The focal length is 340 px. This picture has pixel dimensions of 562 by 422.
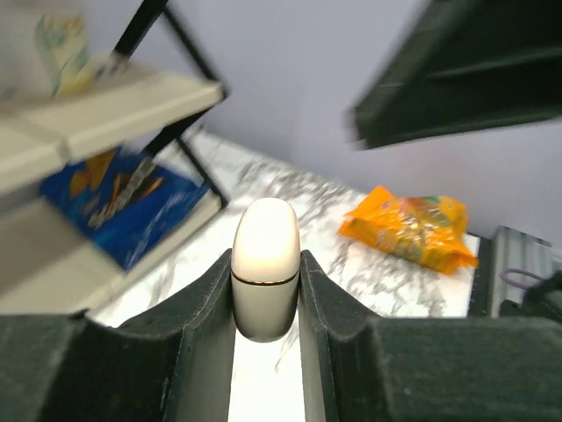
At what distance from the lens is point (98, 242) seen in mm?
493

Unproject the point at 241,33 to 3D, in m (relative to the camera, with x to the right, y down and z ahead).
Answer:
(-0.091, -0.390, 0.736)

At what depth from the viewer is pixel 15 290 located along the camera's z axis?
43.2 cm

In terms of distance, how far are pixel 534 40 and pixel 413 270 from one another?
0.486 m

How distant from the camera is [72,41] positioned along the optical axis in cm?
40.3

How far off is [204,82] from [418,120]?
427 millimetres

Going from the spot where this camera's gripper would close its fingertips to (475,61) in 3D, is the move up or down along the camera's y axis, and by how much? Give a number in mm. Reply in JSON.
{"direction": "up", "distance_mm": 76}

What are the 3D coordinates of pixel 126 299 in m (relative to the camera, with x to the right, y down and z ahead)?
(-0.216, 0.115, 0.469)

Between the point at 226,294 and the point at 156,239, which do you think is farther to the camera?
the point at 156,239

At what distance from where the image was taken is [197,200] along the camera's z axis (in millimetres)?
539

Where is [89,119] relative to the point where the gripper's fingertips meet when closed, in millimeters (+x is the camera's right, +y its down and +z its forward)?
(-207, -124, 225)

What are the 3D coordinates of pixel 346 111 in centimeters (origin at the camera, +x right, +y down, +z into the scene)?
(13.1, -21.5, 71.2)

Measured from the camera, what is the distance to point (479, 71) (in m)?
0.129

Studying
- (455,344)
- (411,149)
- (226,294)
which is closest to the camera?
(455,344)

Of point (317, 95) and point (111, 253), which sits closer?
point (111, 253)

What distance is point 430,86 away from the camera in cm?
13.3

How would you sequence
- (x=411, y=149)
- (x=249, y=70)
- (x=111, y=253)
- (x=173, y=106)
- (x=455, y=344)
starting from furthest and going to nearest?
(x=249, y=70), (x=411, y=149), (x=111, y=253), (x=173, y=106), (x=455, y=344)

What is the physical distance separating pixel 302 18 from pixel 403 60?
0.607 m

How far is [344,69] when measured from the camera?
0.669 metres

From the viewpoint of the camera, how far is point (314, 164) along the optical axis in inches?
32.14

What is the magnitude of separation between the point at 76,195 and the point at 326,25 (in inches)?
21.09

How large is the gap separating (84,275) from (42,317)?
1.632 ft

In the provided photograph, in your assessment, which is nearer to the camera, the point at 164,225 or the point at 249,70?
the point at 164,225

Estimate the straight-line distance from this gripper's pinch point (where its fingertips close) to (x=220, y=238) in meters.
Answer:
0.446

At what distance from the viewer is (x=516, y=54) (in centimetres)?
12.6

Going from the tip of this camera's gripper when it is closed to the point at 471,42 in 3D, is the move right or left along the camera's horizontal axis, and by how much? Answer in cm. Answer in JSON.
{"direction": "right", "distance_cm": 7.6}

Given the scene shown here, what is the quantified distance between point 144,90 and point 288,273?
1.449ft
